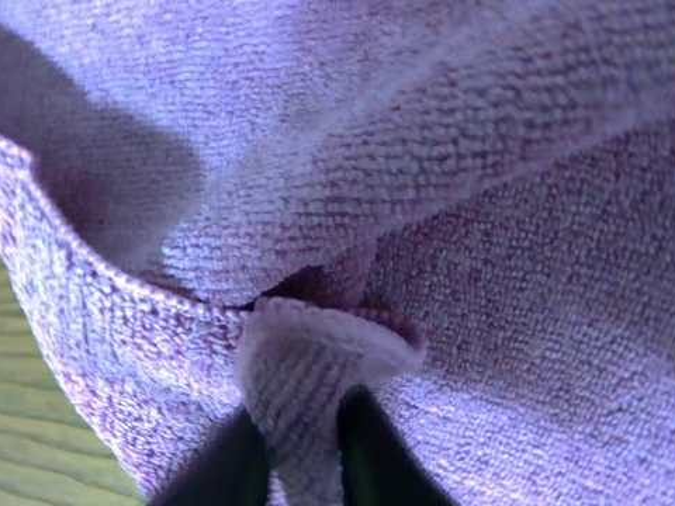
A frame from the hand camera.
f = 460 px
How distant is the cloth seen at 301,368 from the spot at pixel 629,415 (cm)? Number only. 6.6
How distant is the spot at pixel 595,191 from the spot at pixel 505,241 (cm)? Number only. 1.8
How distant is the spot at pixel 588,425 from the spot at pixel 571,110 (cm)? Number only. 6.6
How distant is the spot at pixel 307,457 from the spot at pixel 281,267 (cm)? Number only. 3.3
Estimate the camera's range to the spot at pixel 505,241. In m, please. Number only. 0.093
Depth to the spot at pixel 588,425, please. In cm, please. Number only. 9.6
